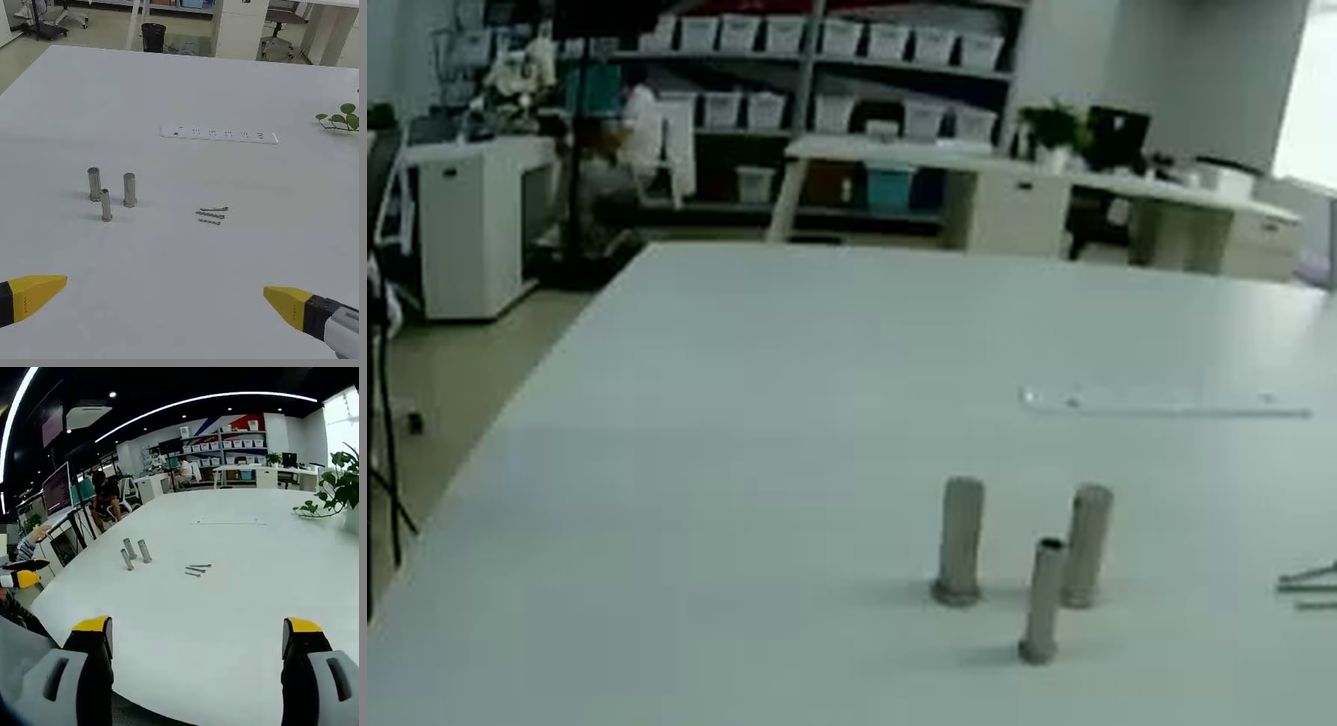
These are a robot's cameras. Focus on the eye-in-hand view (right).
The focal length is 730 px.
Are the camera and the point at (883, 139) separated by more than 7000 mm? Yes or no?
no
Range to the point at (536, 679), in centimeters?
roughly 30.1 cm
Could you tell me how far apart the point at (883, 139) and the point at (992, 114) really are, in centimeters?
roughly 77.8 cm
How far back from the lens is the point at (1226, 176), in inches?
roughly 133.9 in
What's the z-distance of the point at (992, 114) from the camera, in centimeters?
roughly 485.7 cm
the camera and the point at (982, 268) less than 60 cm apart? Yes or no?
no
